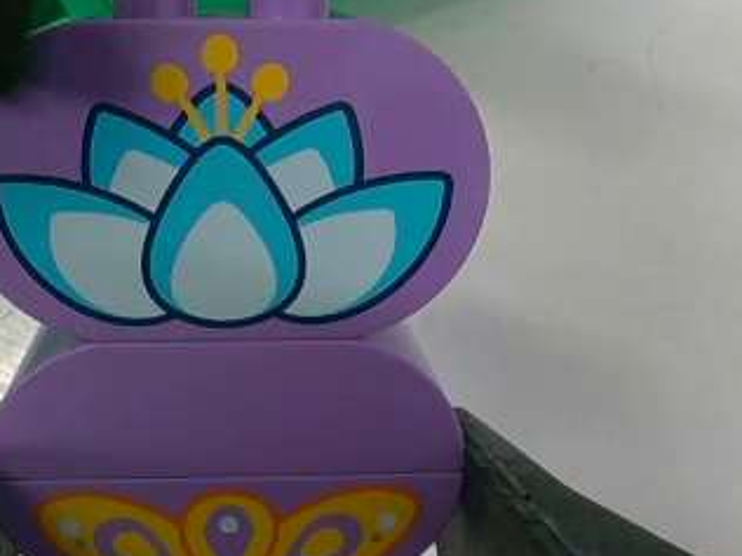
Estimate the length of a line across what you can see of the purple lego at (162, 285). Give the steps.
Physical span ~ 5.5 cm
Edges: (0, 288), (446, 281)
Span in pixels = sqrt((446 - 0)**2 + (288 - 281)**2) = 446 px
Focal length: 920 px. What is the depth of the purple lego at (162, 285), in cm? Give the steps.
Distance from the camera = focal length * physical span / span in pixels = 920 * 5.5 / 446 = 11.3 cm
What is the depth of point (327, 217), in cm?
11.0
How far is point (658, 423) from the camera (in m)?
0.278
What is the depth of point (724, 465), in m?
0.275
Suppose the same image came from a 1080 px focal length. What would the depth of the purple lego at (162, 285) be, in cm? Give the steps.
Distance from the camera = focal length * physical span / span in pixels = 1080 * 5.5 / 446 = 13.3 cm
